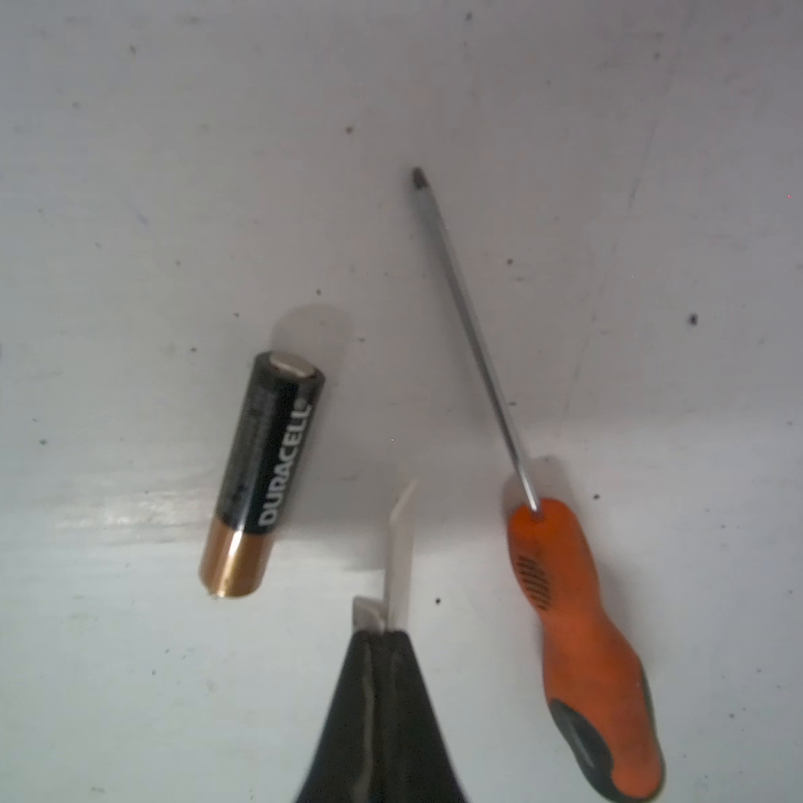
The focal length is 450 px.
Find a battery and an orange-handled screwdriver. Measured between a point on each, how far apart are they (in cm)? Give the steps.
Battery: at (262, 480), depth ~ 8.7 cm
Orange-handled screwdriver: at (577, 611), depth ~ 10.4 cm
Difference in the image plane ~ 7.5 cm
Depth difference = 10.4 - 8.7 = 1.7 cm
Distance = sqrt(difference in the image plane**2 + depth difference**2) = sqrt(7.5**2 + 1.7**2) = 7.7 cm
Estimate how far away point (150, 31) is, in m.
0.076
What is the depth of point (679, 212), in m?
0.098
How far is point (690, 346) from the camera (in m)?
0.109
